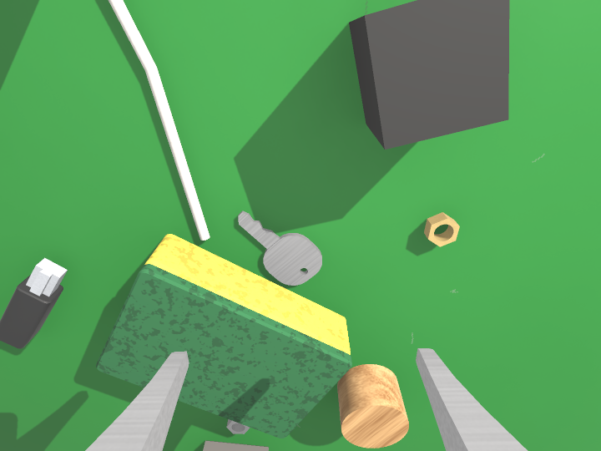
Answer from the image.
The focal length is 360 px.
Does pixel column 428, row 424 sit beyond the 50 cm mark from the camera? Reply YES or NO.
Answer:
NO
Let me know the depth of the key located at column 285, row 252. No need to be exact.
Answer:
17 cm
the depth at the plug located at column 32, row 304? No need to be exact.
Answer:
18 cm
Does the camera see pixel column 401, row 271 at a greater distance than the block located at column 432, row 68? Reply YES or NO.
Answer:
YES
Range to pixel column 595, row 125? No need to be exact.
Answer:
15 cm
